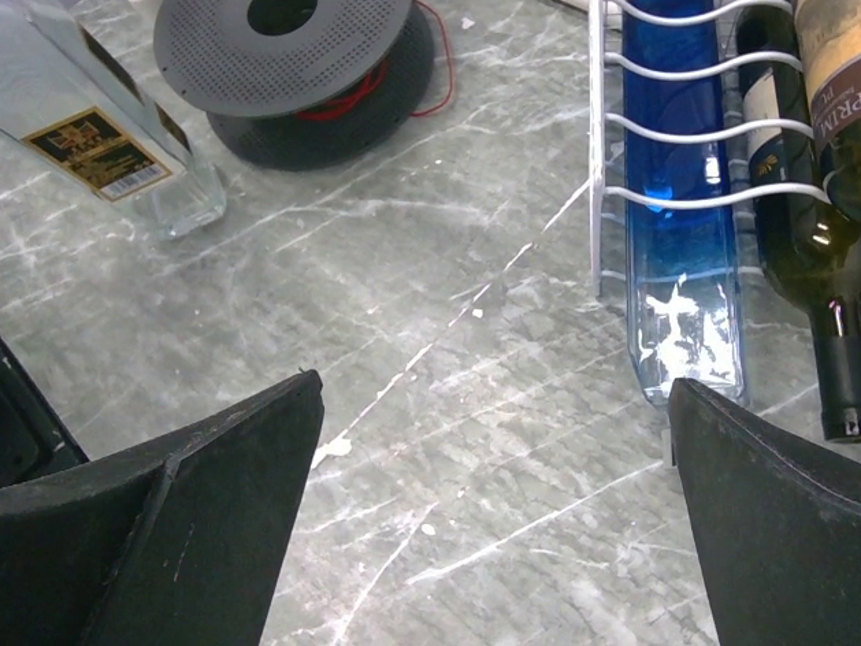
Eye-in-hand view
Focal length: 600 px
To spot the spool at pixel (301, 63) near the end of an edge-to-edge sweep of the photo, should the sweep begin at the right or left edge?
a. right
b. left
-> a
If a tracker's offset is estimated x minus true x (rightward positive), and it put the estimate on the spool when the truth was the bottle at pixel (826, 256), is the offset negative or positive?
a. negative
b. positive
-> a
